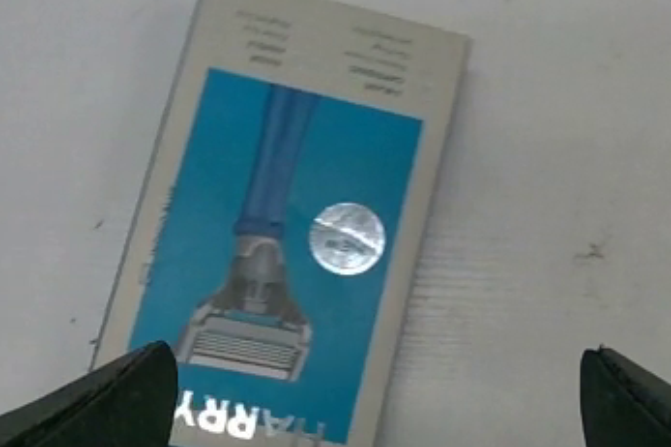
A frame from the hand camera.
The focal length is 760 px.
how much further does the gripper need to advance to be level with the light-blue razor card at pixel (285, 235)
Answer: approx. 11.8 cm
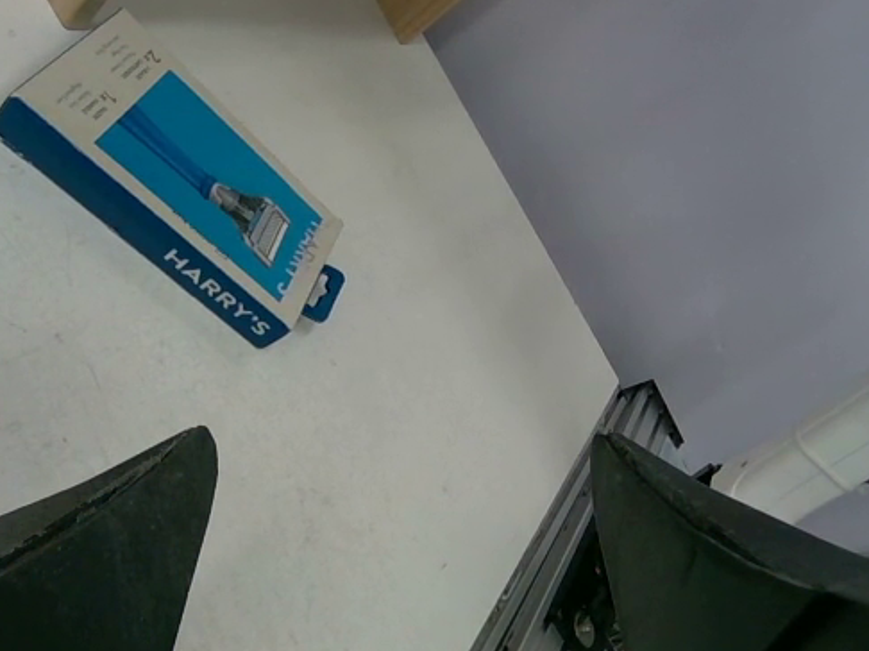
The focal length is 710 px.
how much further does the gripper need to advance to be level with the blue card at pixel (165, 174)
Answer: approx. 25.0 cm
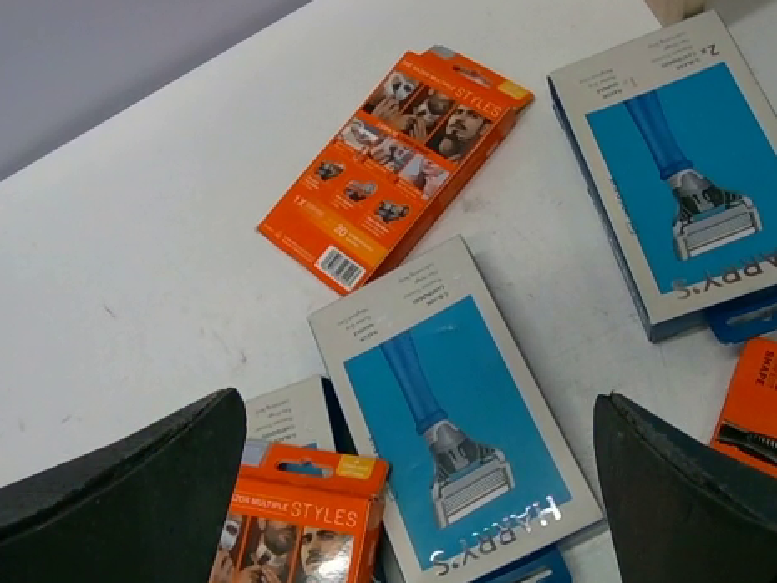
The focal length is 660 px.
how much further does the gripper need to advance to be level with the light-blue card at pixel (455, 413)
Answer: approx. 12.0 cm
